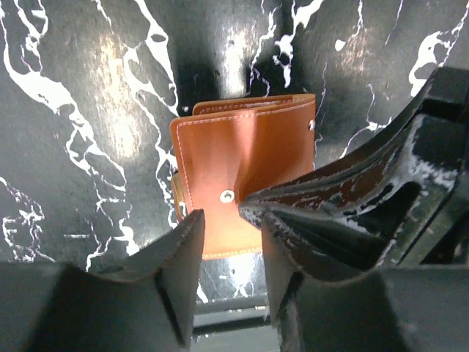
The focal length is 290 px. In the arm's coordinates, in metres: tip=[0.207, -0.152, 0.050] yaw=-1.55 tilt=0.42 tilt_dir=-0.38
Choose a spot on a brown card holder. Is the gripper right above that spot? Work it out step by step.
Brown card holder: pixel (239, 147)
Where the gripper would land: (225, 191)
Offset right in the image ≈ 0.009 m
Offset up in the image ≈ 0.028 m
Image right, in the arm's axes = (cos(yaw), sin(yaw)) = (cos(-1.55), sin(-1.55)) = (0.021, -1.000)
Image up, in the arm's axes = (-sin(yaw), cos(yaw)) = (1.000, 0.021)
Move = offset right × image right + offset up × image up = 0.009 × (0.021, -1.000) + 0.028 × (1.000, 0.021) = (0.028, -0.008) m
Target = tip + move = (0.207, -0.152) + (0.028, -0.008) = (0.235, -0.160) m
Length of the move = √(0.028² + (-0.008)²) = 0.029 m
Lined up (within 0.02 m)? 0.029 ≥ 0.02, so no
